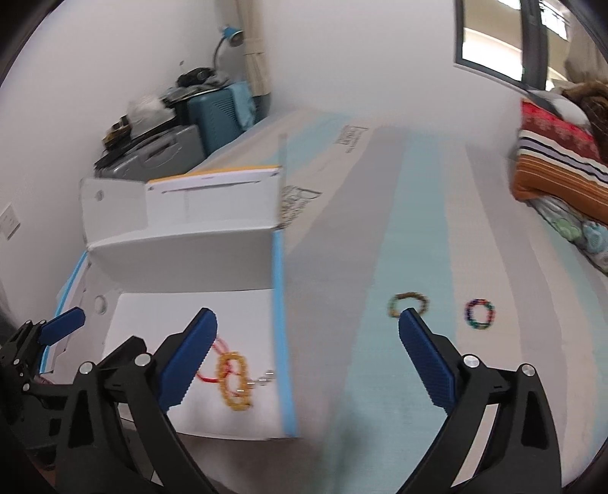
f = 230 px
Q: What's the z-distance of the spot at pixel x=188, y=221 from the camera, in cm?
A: 48.3 cm
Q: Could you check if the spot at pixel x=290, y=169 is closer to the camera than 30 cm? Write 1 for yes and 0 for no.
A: 0
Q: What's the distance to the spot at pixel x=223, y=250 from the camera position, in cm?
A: 29.6 cm
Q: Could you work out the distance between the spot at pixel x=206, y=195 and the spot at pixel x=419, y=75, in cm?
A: 106.0 cm
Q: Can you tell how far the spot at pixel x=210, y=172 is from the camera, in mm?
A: 475 mm
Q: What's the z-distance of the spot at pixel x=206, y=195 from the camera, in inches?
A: 18.8 in
